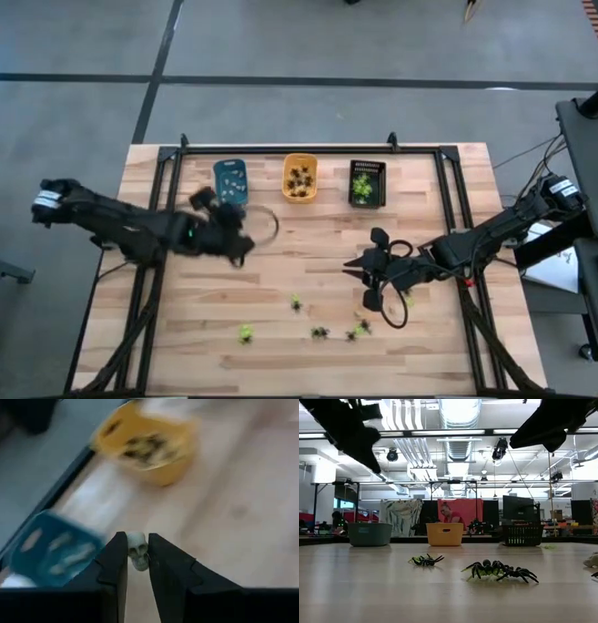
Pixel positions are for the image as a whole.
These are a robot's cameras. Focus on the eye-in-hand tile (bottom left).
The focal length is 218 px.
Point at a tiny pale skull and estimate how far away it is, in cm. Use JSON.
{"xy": [137, 549], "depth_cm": 10.2}
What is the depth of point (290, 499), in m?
0.246
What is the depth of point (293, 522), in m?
0.234
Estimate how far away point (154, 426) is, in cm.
36.5
